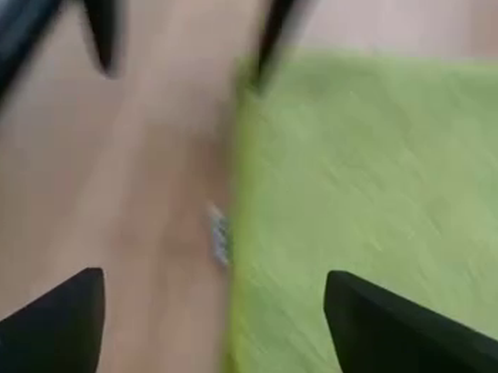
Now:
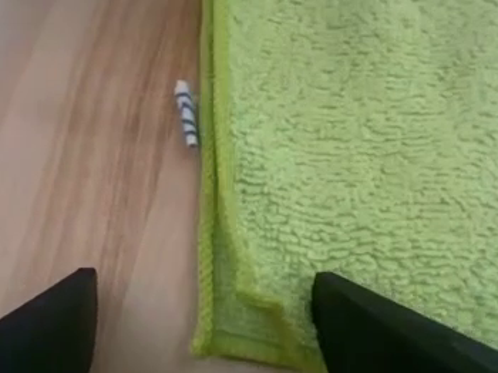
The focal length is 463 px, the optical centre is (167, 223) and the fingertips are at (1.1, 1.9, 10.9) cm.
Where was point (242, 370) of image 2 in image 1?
out of view
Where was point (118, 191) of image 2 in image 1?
[157, 298]
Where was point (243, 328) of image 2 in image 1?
out of view
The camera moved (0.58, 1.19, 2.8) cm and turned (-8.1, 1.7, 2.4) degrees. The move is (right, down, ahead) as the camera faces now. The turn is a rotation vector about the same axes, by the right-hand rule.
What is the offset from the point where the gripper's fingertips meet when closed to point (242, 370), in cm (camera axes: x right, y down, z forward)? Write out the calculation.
In image 1: out of view, so can't triangulate
Depth ≈ 11.0 cm
Right of the camera = (x - centre x) * depth / focal length = (242 - 167) * 11.0 / 463 = 1.8 cm
Down from the camera = (y - centre y) * depth / focal length = (370 - 223) * 11.0 / 463 = 3.5 cm
From the fingertips = (right, down, depth) - fingertips = (1.8, 3.5, 11.0) - (1.1, 1.9, 10.9) = (0.7, 1.6, 0.1) cm
Would the fingertips close on that exact spot? maybe
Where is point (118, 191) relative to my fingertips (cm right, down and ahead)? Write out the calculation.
In image 1: (157, 298)
Lens distortion: small
With the camera's turn undone = (157, 298) rotated by (8.1, -1.7, -2.4) degrees = (145, 233)
Parallax in y = 233 - 191 = 42 px
Pixels from centre = 233 - 223 = 10 px
Depth = (focal length * move down - pixels from centre * move ahead) / parallax = (463 * 1.19 - 10 * 2.8) / 42 = (550.97 - 28) / 42 = 522.97 / 42 = 12.5 cm
Right of the camera = (x - centre x) * depth / focal length = (118 - 167) * 12.5 / 463 = -1.3 cm
Down from the camera = (y - centre y) * depth / focal length = (191 - 223) * 12.5 / 463 = -0.9 cm
From the fingertips = (right, down, depth) - fingertips = (-1.3, -0.9, 12.5) - (1.1, 1.9, 10.9) = (-2.4, -2.8, 1.6) cm
Would the fingertips close on that exact spot? no
